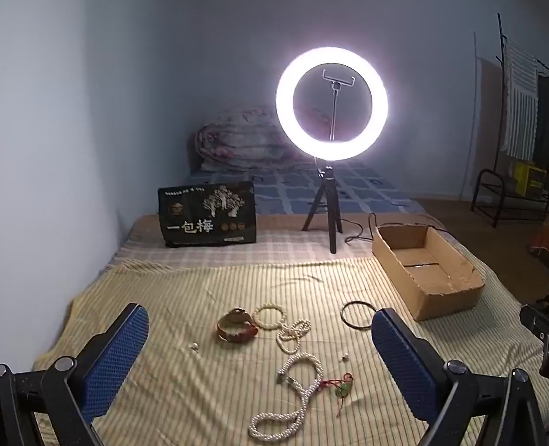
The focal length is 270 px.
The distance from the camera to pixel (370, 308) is 17.8 inches.
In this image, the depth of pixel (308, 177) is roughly 50.2 inches.
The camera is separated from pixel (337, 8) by 54.3 inches.
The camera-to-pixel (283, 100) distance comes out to 20.7 inches.
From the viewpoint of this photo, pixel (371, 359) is 13.8 inches away.
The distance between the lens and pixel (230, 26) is 55.3 inches.
